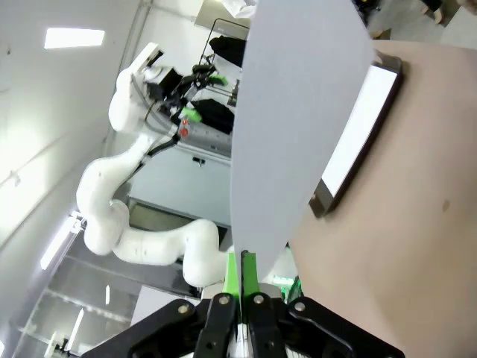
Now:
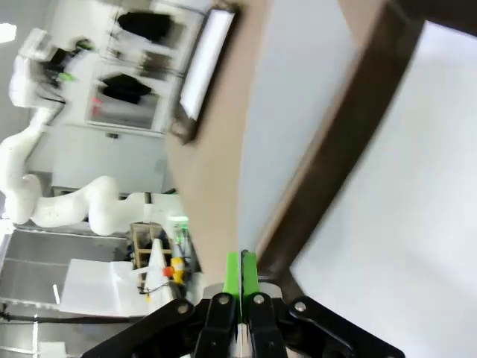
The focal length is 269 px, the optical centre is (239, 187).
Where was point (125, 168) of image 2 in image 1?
[205, 193]
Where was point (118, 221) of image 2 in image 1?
[216, 272]
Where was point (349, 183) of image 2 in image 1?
out of view
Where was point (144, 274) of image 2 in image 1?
hidden
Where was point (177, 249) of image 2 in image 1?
hidden
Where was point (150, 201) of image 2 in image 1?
hidden
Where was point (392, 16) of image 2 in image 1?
out of view
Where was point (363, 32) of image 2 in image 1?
out of view
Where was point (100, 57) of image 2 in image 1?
hidden
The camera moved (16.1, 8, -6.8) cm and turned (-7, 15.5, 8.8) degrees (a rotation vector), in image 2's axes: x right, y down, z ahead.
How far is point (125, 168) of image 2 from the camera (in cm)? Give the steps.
In image 1: (205, 193)
Lens distortion: too large to triangulate
Estimated depth ≈ 464.2 cm
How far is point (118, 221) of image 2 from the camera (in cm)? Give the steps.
In image 1: (216, 272)
Lens distortion: too large to triangulate
Estimated depth ≈ 86.1 cm
